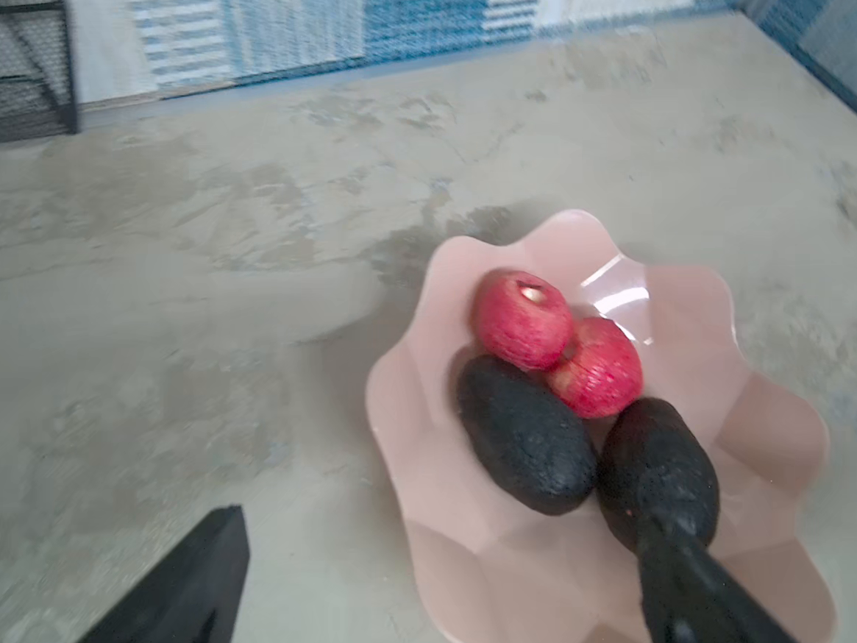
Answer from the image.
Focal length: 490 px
I'm wondering whether the blackish avocado at (527,432) is less wide than 30 millimetres. Return a boolean. Answer: false
Length of the straight line joining the small red apple at (595,379) and the glossy pale pink scalloped bowl at (527,582)? A rough figure will do. Write numbers in words. Answer: one hundred six millimetres
For this image, determine the depth of the small red apple at (595,379). A rough figure will do. Write numbers in words. Answer: two hundred eighty-seven millimetres
Camera-to-glossy pale pink scalloped bowl range? A rough figure will do. Write numbers in words. Answer: two hundred fifty-three millimetres
